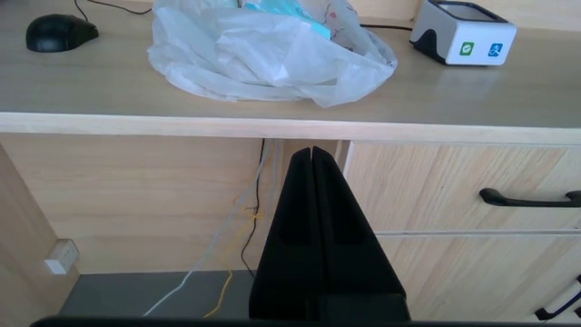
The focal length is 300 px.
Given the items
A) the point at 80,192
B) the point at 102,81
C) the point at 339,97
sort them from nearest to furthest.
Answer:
the point at 339,97, the point at 102,81, the point at 80,192

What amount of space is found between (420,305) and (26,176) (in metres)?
1.032

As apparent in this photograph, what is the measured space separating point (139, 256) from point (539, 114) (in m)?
1.175

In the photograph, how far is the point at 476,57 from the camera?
1.280 feet

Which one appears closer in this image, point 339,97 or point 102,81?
point 339,97

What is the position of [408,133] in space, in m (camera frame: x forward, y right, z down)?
(0.274, 0.118, -0.036)

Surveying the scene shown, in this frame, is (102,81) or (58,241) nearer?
(102,81)

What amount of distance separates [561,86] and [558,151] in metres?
0.095

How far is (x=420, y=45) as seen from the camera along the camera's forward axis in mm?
437

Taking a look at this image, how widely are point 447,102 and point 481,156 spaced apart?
0.068m

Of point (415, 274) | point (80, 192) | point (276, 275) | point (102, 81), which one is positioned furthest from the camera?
point (80, 192)

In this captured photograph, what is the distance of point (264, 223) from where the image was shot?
1.020 m

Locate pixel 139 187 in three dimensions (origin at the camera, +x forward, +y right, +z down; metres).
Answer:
(0.886, -0.428, 0.047)

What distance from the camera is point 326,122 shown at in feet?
0.868

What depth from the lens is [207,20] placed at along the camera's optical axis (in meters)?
0.314

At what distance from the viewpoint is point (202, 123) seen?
0.264m

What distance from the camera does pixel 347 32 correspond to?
0.323 metres

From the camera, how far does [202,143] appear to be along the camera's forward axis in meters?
0.809

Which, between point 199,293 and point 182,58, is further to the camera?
point 199,293

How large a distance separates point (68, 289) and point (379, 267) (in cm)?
129.8

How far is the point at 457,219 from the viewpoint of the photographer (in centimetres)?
36.8

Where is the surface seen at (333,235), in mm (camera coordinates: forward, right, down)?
(76, 13, 17)

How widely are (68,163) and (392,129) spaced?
2.893 ft
